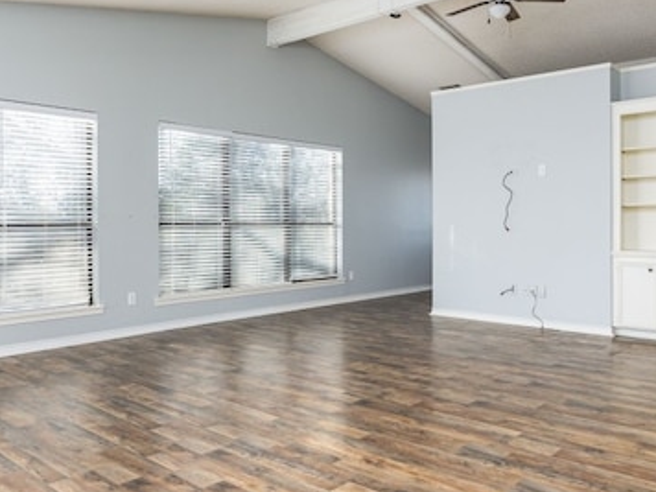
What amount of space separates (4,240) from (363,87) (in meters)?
5.11

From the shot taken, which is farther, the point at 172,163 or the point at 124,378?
the point at 172,163

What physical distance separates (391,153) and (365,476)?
696 cm

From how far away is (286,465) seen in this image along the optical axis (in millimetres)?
2932

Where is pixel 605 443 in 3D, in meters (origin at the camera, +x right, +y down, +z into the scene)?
(1.40, 0.99, 3.06)

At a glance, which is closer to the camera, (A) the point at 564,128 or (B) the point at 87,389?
(B) the point at 87,389

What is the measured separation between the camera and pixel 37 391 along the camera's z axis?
4350mm

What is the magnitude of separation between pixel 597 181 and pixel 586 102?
0.79 m

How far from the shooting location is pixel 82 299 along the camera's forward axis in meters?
6.10

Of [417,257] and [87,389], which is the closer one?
[87,389]

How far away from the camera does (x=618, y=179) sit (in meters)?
5.69

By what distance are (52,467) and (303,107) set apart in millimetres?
5777

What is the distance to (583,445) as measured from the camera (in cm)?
305

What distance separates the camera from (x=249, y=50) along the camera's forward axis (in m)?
7.35

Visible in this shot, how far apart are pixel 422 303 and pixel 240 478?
5767 millimetres

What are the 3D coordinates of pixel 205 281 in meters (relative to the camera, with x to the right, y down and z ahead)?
(-1.34, 0.38, 7.07)

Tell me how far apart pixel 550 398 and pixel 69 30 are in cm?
514

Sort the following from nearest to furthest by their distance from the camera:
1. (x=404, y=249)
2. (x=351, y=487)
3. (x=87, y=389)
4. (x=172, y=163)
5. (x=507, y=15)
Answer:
(x=351, y=487)
(x=87, y=389)
(x=507, y=15)
(x=172, y=163)
(x=404, y=249)

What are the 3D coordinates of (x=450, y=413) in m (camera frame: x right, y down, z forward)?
(0.72, 0.97, 3.61)

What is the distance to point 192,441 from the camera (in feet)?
10.8

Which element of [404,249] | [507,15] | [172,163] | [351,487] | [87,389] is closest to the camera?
[351,487]

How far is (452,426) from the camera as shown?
11.1 ft

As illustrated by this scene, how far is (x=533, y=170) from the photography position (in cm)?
634
